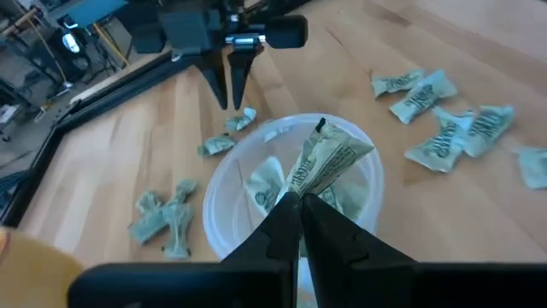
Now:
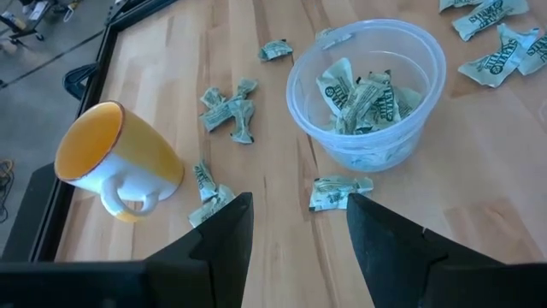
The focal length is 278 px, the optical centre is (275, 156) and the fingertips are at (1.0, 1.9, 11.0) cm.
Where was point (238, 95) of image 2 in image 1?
[175, 198]
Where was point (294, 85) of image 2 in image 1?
[215, 194]
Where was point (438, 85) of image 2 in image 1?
[378, 178]
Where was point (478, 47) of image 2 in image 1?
[419, 130]
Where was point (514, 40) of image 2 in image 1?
[452, 122]
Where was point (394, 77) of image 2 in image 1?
[332, 174]
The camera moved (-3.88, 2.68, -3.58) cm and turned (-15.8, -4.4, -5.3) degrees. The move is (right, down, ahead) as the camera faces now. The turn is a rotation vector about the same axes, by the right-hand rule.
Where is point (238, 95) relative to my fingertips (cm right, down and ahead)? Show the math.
Match in image 1: (175, 198)
Lens distortion: small
Corrected for the turn = (175, 198) rotated by (15.8, 4.4, 5.3) degrees = (199, 113)
Parallax in x = 199 - 238 = -39 px
Pixels from centre = 199 - 275 = -76 px
Depth = (focal length * move right - pixels from centre * move ahead) / parallax = (278 * (-3.88) - (-76) * (-3.58)) / (-39) = (-1078.64 - 272.08) / (-39) = -1350.72 / (-39) = 34.6 cm
Right of the camera = (x - centre x) * depth / focal length = (238 - 275) * 34.6 / 278 = -4.6 cm
Down from the camera = (y - centre y) * depth / focal length = (95 - 156) * 34.6 / 278 = -7.6 cm
Offset = (right, down, depth) - fingertips = (-4.6, -7.6, 34.6) - (1.0, 1.9, 11.0) = (-5.6, -9.5, 23.6) cm
Between the fingers? no
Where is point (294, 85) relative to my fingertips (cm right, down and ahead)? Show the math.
Match in image 1: (215, 194)
Lens distortion: small
Corrected for the turn = (215, 194) rotated by (15.8, 4.4, 5.3) degrees = (237, 112)
Parallax in x = 237 - 294 = -57 px
Pixels from centre = 237 - 275 = -38 px
Depth = (focal length * move right - pixels from centre * move ahead) / parallax = (278 * (-3.88) - (-38) * (-3.58)) / (-57) = (-1078.64 - 136.04) / (-57) = -1214.68 / (-57) = 21.3 cm
Right of the camera = (x - centre x) * depth / focal length = (294 - 275) * 21.3 / 278 = 1.5 cm
Down from the camera = (y - centre y) * depth / focal length = (85 - 156) * 21.3 / 278 = -5.4 cm
Offset = (right, down, depth) - fingertips = (1.5, -5.4, 21.3) - (1.0, 1.9, 11.0) = (0.5, -7.3, 10.3) cm
Between the fingers? no
